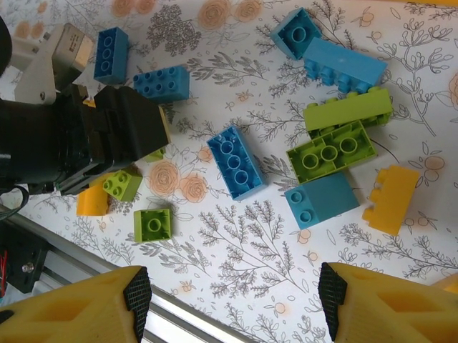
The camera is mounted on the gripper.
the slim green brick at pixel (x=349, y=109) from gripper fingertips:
6.8 inches
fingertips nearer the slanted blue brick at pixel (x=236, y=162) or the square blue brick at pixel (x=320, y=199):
The square blue brick
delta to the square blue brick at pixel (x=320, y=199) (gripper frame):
Right 2.7 inches; down 1.5 inches; forward 4.5 inches
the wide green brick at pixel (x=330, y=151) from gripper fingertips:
6.6 inches
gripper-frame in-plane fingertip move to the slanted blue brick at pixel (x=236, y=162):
Right 0.2 inches; down 1.3 inches
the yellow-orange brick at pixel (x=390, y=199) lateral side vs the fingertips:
Right
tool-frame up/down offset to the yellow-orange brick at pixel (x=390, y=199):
Down 1.2 inches
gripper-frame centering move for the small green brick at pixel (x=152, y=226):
Left 3.2 inches; down 4.0 inches
